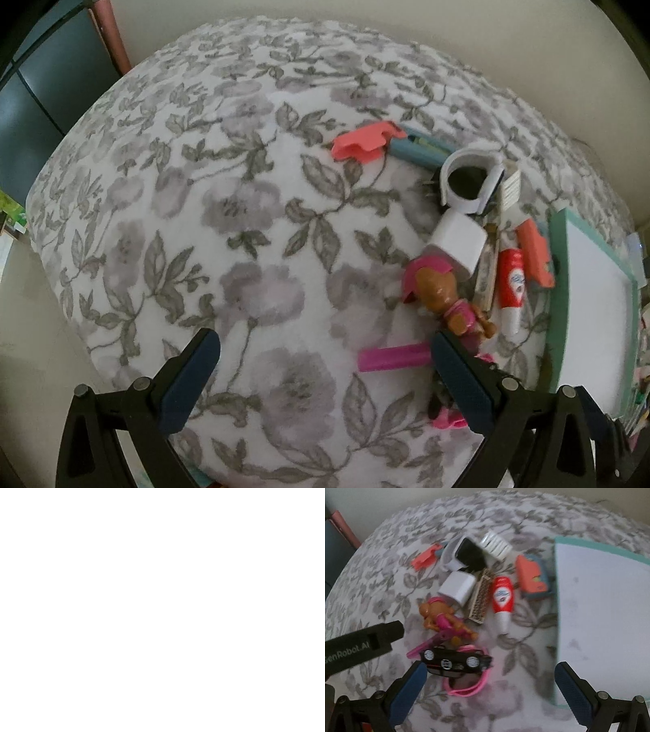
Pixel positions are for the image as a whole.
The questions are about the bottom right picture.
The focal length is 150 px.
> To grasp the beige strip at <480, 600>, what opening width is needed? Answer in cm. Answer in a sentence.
The real width of the beige strip at <480, 600> is roughly 2.3 centimetres.
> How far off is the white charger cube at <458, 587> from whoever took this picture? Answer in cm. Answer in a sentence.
The z-distance from the camera to the white charger cube at <458, 587> is 20.1 centimetres.
